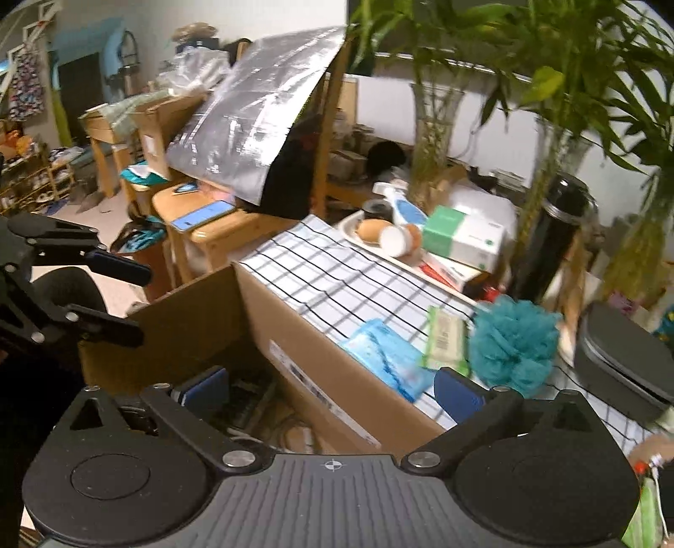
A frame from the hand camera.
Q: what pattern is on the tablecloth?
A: It's white with a grid of dark lines.
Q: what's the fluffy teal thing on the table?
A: a mesh bath pouf
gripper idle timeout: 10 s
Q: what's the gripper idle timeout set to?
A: 10 seconds
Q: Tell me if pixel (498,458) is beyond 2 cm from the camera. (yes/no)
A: Yes.
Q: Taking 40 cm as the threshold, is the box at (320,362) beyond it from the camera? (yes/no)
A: No.
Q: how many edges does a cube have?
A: A cube has 12 edges.
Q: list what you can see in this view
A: A robot gripper, an open cardboard box, a table with a checked cloth, tall green plants, a wooden chair and assorted packets and containers.
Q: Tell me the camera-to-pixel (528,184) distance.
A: About 82.9 cm.
